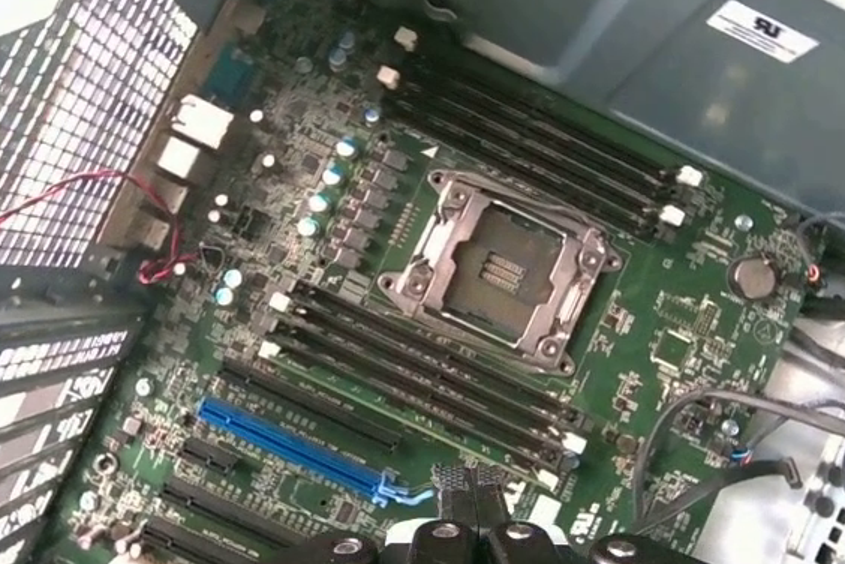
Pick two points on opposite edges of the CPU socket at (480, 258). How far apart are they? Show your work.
Actual size ≈ 8.4 cm
Opposite edges: (422, 232), (583, 306)
Size in the image = √((583 − 422)² + (306 − 232)²) = 177 px
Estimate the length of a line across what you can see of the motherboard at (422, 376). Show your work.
Actual size ≈ 23.9 cm
Opposite edges: (173, 278), (633, 459)
Size in the image = √((633 − 173)² + (459 − 278)²) = 494 px
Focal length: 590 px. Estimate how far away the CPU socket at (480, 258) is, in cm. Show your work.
Distance = focal length × actual size / size in the image = 590 × 8.4 / 177 = 28.0 cm
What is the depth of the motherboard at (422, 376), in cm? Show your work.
Distance = focal length × actual size / size in the image = 590 × 23.9 / 494 = 28.5 cm
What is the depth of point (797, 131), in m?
0.228
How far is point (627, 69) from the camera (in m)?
0.243
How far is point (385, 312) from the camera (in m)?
0.281
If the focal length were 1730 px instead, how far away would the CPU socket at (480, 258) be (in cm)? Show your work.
Distance = focal length × actual size / size in the image = 1730 × 8.4 / 177 = 82.1 cm
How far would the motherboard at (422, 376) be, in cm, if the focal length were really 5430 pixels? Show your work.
Distance = focal length × actual size / size in the image = 5430 × 23.9 / 494 = 262.7 cm
